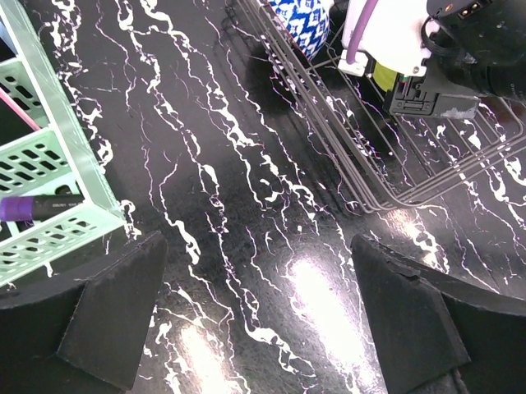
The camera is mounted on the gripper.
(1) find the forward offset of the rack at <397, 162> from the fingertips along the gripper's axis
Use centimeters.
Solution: 21.7
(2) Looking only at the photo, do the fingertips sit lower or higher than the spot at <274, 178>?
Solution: lower
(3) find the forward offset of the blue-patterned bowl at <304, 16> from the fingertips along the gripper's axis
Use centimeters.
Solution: 27.3
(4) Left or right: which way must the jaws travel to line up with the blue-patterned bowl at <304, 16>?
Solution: right
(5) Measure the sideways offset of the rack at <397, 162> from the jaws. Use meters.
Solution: 0.169 right
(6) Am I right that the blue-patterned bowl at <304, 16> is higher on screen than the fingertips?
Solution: yes
